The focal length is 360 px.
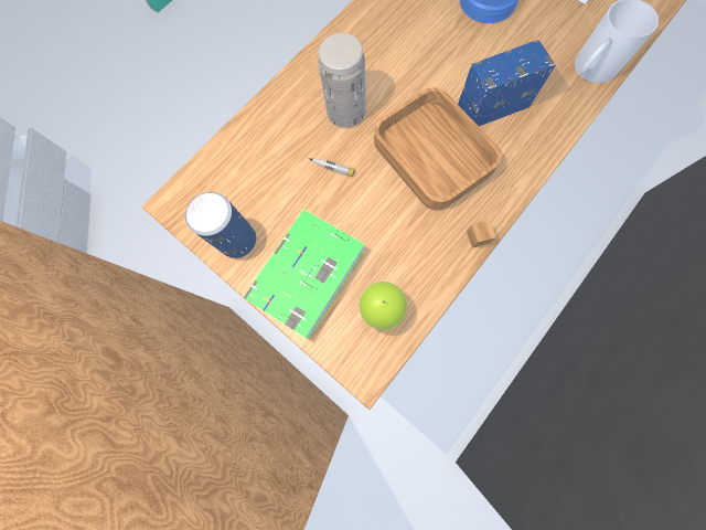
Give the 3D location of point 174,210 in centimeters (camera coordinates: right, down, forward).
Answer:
(-31.6, -9.7, 63.8)

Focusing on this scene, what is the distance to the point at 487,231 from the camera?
0.570 meters

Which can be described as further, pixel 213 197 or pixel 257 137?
pixel 257 137

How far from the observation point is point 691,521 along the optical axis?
0.410 metres

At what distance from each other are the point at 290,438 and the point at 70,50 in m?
1.973

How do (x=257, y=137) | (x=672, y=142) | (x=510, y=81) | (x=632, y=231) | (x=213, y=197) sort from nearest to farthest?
(x=213, y=197)
(x=510, y=81)
(x=257, y=137)
(x=632, y=231)
(x=672, y=142)

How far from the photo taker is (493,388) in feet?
3.804

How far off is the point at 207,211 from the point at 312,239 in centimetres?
16.0

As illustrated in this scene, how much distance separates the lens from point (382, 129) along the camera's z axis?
0.647 metres

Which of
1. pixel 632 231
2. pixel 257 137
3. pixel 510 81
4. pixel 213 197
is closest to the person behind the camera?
pixel 213 197

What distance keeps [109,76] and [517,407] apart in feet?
6.577

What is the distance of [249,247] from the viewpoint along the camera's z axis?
597 mm

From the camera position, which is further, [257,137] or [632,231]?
[632,231]

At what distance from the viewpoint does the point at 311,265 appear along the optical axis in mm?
566

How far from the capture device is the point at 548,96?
2.173 feet

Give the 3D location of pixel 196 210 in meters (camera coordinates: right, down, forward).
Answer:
(-0.218, -0.076, 0.502)

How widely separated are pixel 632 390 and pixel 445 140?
55.8cm

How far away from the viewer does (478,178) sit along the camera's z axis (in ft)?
1.934

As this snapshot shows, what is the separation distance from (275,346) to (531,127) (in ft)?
3.198

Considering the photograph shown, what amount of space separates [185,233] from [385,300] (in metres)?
0.371

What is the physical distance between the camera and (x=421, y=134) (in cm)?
65.1

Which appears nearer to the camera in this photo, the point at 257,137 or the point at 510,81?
the point at 510,81

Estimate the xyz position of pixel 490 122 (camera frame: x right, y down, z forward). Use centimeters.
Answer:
(24.9, -25.9, 65.3)
